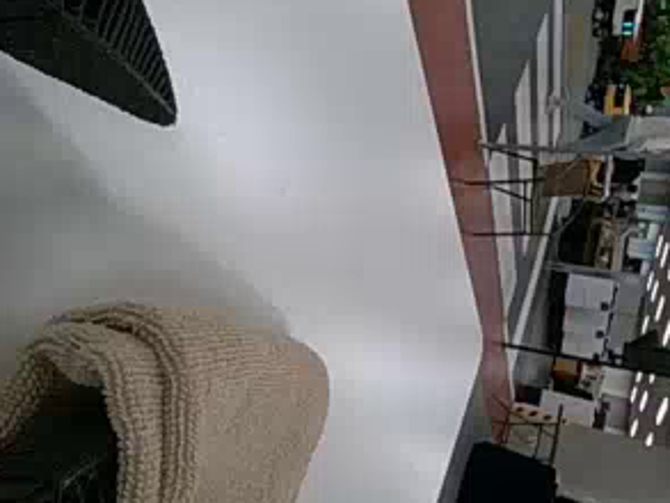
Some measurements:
<question>distance from camera to the surface at (x=410, y=163)? Roughly is fine. Answer in a sentence.</question>
<answer>The surface at (x=410, y=163) is at a depth of 0.43 metres.</answer>
<question>What depth would a depth sensor at the camera report for the surface at (x=639, y=88)? Roughly is fine. Answer in a sentence.</question>
<answer>Relative to the camera, the surface at (x=639, y=88) sits at a depth of 8.15 metres.</answer>
<question>Please report the distance between the lens and the surface at (x=307, y=218). Roughly is fine. Answer in a sentence.</question>
<answer>The photo places the surface at (x=307, y=218) at a depth of 0.31 metres.</answer>
<question>At what distance from the camera does the surface at (x=113, y=355) appear? Roughly is fine. Answer in a sentence.</question>
<answer>The camera sees the surface at (x=113, y=355) at a depth of 0.16 metres.</answer>
<question>What is the depth value of the surface at (x=641, y=202)? Roughly is fine. Answer in a sentence.</question>
<answer>The photo places the surface at (x=641, y=202) at a depth of 8.31 metres.</answer>
<question>The surface at (x=540, y=252) is how far from the camera? Roughly is fine. Answer in a sentence.</question>
<answer>In this image, the depth of the surface at (x=540, y=252) is roughly 6.34 metres.</answer>
